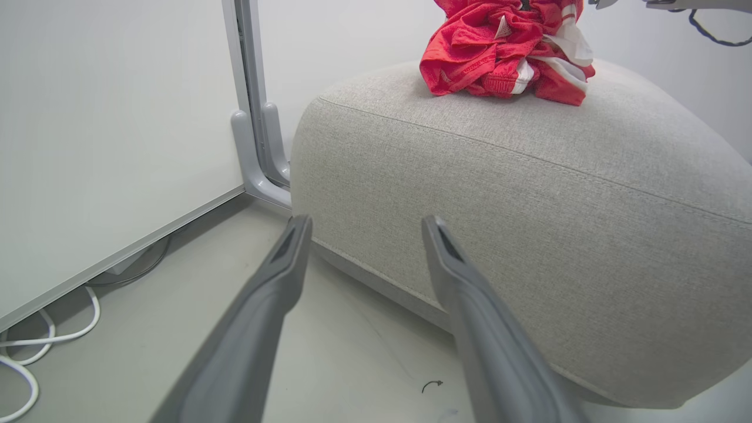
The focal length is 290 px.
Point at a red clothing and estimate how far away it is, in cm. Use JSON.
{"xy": [499, 59], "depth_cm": 31.8}
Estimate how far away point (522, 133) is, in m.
0.283
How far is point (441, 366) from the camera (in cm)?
43.1
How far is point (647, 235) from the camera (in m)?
0.228
